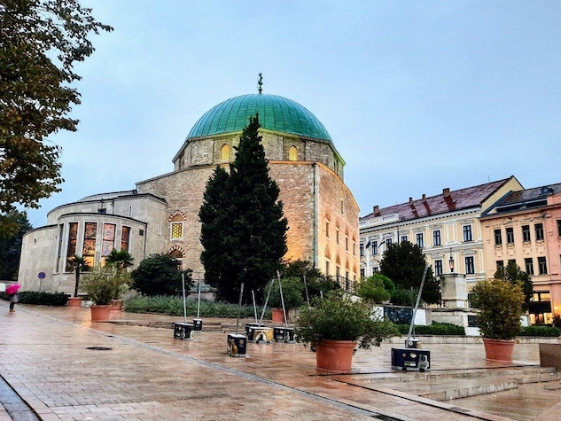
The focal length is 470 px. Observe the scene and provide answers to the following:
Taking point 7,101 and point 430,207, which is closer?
point 7,101

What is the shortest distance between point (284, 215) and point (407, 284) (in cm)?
991

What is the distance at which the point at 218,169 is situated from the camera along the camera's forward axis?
94.7ft

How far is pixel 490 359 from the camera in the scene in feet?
40.6

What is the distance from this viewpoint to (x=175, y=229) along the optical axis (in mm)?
38532

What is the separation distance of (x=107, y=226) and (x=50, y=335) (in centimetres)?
2181

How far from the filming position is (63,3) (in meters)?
8.34

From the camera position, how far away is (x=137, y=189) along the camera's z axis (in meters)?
42.8

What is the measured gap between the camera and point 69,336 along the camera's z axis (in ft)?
42.4

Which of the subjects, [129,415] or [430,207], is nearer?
[129,415]

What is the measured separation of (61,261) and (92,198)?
12.0 metres

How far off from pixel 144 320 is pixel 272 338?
270 inches

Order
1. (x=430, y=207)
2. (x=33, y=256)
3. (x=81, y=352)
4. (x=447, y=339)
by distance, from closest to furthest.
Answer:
(x=81, y=352) → (x=447, y=339) → (x=33, y=256) → (x=430, y=207)

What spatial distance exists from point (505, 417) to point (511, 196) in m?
41.8

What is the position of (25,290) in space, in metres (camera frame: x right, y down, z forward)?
(-21.71, 6.78, 39.35)

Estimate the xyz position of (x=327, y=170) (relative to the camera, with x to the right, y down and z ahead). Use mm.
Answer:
(3605, -3076, 36440)

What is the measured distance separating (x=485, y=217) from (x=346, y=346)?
36601 millimetres

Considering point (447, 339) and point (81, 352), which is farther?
point (447, 339)

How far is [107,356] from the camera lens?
30.3ft

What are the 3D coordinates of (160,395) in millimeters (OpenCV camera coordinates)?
(-1505, 2326, 5863)

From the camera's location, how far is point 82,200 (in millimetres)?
42620

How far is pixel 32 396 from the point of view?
17.7ft

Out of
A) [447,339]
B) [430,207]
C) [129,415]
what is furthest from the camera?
[430,207]
